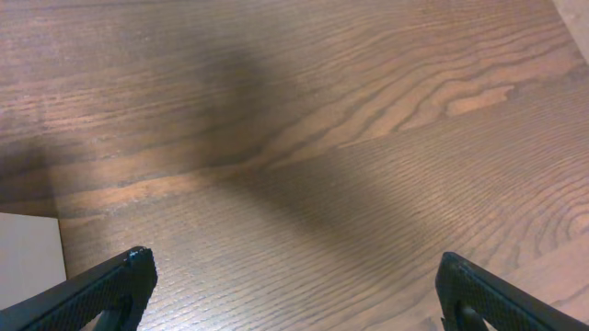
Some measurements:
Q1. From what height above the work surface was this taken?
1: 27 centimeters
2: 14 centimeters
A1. 1

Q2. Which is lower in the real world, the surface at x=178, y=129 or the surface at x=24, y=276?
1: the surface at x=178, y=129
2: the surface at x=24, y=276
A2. 1

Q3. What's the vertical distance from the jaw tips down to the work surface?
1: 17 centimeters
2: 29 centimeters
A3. 1

